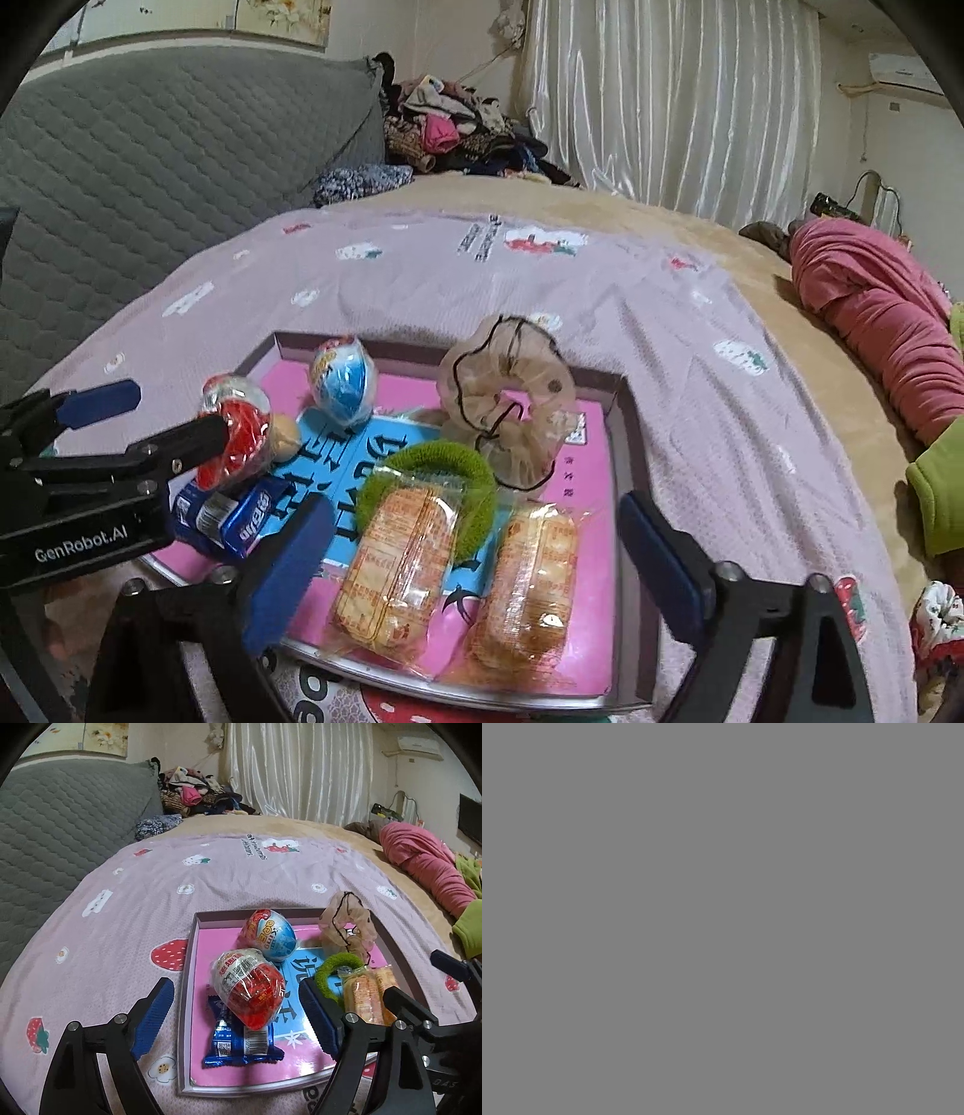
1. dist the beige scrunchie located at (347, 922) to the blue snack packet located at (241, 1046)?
20.2cm or so.
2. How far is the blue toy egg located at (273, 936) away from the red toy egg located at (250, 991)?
They're about 8.9cm apart.
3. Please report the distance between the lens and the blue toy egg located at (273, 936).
20.9cm from the camera.
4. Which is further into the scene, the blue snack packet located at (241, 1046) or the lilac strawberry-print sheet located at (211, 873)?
The lilac strawberry-print sheet is further.
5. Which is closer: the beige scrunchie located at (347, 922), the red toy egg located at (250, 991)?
That would be the red toy egg.
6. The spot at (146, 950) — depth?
Its depth is about 24.2cm.
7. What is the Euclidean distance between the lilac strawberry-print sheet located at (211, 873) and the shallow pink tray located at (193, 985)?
Looks like 26.8cm.
